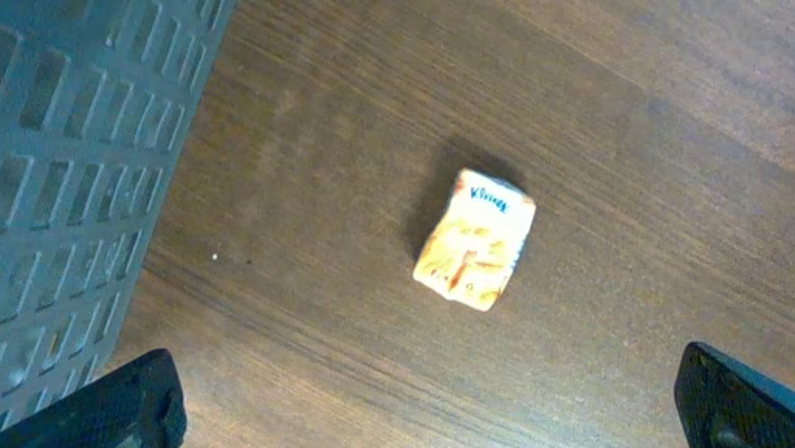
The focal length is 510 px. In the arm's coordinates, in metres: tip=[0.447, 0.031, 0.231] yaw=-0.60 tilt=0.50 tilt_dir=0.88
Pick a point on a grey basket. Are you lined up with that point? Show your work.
Grey basket: pixel (84, 2)
Going straight down, the gripper lands at: (414, 266)
Offset right in the picture ≈ -0.110 m
Offset up in the picture ≈ 0.098 m
Picture right, in the arm's axes = (cos(yaw), sin(yaw)) = (cos(-0.60), sin(-0.60)) = (0.825, -0.565)
Picture up, in the arm's axes = (-sin(yaw), cos(yaw)) = (0.565, 0.825)
Move = offset right × picture right + offset up × picture up = -0.110 × (0.825, -0.565) + 0.098 × (0.565, 0.825) = (-0.035, 0.143) m
Goal = tip + move = (0.447, 0.031) + (-0.035, 0.143) = (0.412, 0.174) m
Distance to move = √((-0.035)² + 0.143²) = 0.147 m
Lined up (within 0.02 m)? 0.147 ≥ 0.02, so no
